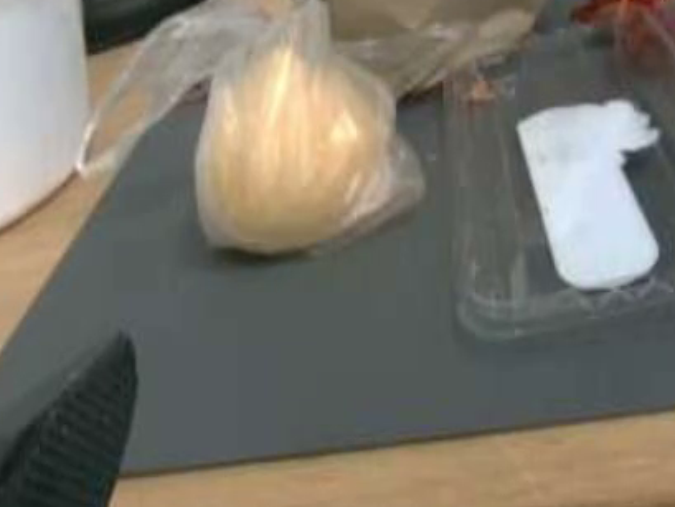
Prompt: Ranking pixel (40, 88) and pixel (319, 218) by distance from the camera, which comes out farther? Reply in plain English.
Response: Pixel (40, 88) is the farther one.

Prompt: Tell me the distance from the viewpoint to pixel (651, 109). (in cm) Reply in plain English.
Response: 33.6 centimetres, roughly.

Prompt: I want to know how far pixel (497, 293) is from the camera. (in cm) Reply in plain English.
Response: Roughly 26.0 centimetres from the viewpoint.

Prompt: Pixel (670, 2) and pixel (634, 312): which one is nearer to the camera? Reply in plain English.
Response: It's pixel (634, 312).

